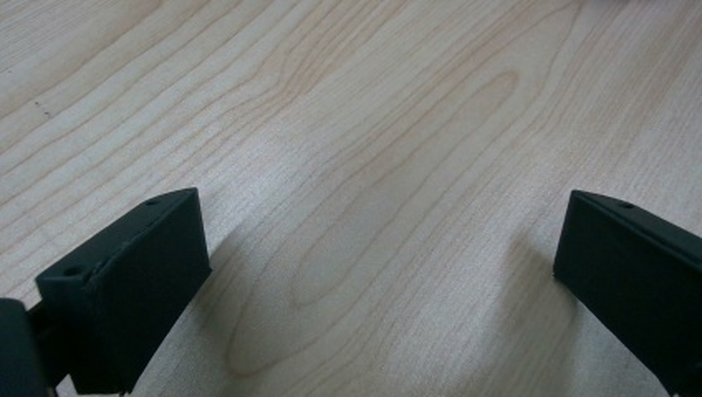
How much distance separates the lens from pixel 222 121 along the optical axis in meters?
0.116

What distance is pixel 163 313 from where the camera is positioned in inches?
2.67

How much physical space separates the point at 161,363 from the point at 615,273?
10.3 cm

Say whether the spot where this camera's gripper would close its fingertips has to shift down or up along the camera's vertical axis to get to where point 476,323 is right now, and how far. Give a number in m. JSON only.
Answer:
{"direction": "down", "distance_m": 0.030}

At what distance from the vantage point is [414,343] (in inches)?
3.50

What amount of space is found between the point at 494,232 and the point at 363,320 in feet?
0.144

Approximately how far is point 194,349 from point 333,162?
0.063 metres

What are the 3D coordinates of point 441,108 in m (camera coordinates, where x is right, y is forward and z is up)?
(0.030, 0.118, 0.030)

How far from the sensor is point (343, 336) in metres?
0.090

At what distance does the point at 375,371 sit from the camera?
0.283 ft

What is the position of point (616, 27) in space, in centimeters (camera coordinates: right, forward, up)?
(9.9, 13.3, 6.4)

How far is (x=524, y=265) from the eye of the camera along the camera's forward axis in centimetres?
9.7

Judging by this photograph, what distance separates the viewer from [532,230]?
0.101 m

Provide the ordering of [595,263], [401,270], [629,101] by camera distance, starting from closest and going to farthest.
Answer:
[595,263], [401,270], [629,101]

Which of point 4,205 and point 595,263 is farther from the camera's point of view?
point 4,205

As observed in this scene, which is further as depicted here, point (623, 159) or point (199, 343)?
point (623, 159)

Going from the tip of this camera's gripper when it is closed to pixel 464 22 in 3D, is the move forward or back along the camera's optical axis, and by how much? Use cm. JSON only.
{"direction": "forward", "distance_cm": 2.3}

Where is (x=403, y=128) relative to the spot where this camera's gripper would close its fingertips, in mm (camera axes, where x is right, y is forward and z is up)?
(7, 3, 24)

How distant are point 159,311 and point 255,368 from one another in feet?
0.101

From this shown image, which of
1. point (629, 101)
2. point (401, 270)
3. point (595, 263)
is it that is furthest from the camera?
point (629, 101)

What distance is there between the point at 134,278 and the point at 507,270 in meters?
0.087

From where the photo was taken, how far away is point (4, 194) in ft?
0.347

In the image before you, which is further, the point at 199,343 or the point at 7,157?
the point at 7,157

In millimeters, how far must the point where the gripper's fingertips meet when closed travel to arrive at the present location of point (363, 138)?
22

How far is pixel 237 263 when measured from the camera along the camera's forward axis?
97 millimetres

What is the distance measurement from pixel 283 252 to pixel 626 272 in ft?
0.253

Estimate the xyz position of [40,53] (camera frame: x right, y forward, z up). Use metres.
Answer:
(-0.112, 0.128, 0.052)
